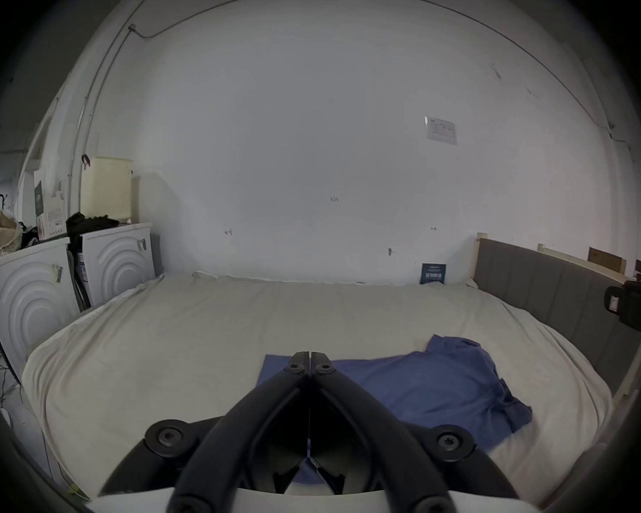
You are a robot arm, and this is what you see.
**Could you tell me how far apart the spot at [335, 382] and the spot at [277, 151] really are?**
122.4 centimetres

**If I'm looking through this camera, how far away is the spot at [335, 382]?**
7.5 centimetres

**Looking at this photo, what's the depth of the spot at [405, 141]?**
102.3 centimetres

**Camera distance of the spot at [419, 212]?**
110.5 centimetres

